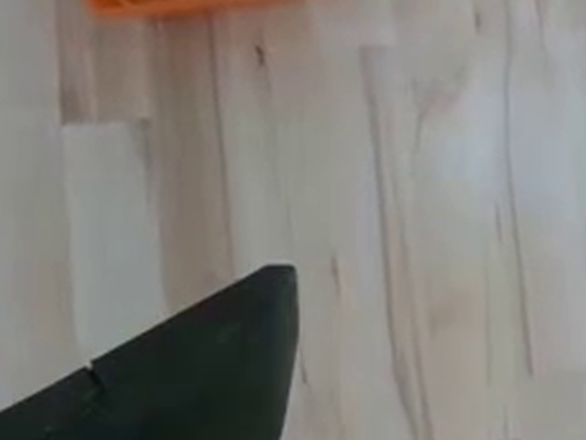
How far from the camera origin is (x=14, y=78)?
0.450 meters

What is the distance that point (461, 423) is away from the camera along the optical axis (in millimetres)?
430

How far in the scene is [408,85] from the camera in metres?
0.439

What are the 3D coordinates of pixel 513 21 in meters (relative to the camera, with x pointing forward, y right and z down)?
(0.437, 0.120, -0.108)

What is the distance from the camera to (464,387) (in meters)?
0.430

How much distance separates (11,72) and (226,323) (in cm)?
39.5

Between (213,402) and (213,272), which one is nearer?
(213,402)

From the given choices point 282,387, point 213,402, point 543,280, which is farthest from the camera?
point 543,280

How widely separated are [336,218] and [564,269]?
12.4 centimetres

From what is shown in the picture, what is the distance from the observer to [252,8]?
0.445m

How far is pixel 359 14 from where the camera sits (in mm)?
442

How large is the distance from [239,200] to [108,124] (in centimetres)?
7.7

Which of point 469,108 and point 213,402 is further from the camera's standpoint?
point 469,108

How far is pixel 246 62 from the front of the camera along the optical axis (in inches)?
17.48

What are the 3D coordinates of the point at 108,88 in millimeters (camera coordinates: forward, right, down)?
(447, -92, -69)

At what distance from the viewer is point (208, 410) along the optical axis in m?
0.081

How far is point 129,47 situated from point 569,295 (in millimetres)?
265

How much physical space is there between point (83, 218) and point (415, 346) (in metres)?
0.180

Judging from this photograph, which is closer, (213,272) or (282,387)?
(282,387)

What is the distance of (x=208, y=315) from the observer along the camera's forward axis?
92 millimetres

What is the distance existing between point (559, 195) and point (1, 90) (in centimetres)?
29.3

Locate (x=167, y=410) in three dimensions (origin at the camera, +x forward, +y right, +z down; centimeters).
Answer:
(7.3, -1.0, 1.6)

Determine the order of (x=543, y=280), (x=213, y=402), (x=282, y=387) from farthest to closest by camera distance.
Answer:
(x=543, y=280) > (x=282, y=387) > (x=213, y=402)
